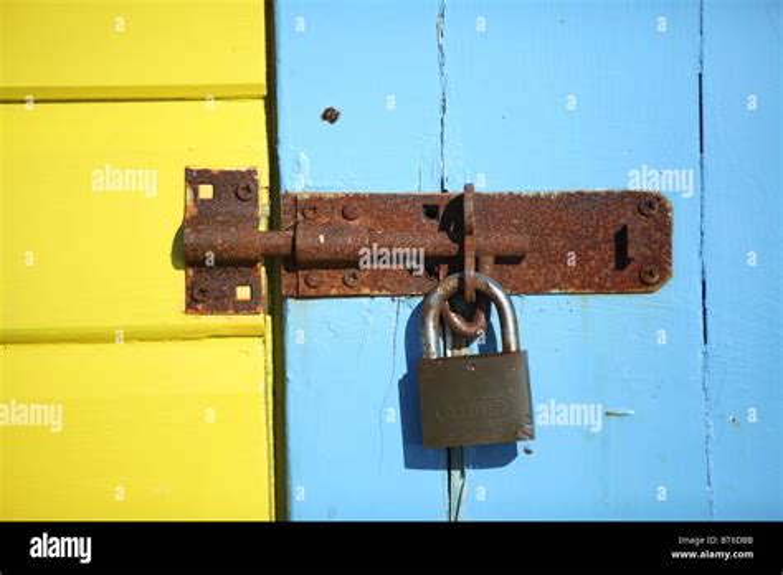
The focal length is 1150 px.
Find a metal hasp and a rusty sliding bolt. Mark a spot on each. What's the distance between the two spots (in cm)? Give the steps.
Metal hasp: at (420, 243), depth ≈ 45.1 cm
Rusty sliding bolt: at (327, 245), depth ≈ 44.8 cm
Gap across the image ≈ 3.6 cm
Depth gap = 45.1 - 44.8 = 0.3 cm
Distance = sqrt(gap across the image^2 + depth gap^2) = sqrt(3.6^2 + 0.3^2) = 3.6 cm
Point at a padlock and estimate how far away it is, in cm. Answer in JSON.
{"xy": [473, 379], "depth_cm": 44.0}
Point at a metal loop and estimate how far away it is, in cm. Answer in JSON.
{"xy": [450, 291], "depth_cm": 44.6}
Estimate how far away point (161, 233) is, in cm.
46.3
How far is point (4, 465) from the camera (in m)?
0.46
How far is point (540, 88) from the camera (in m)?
0.46
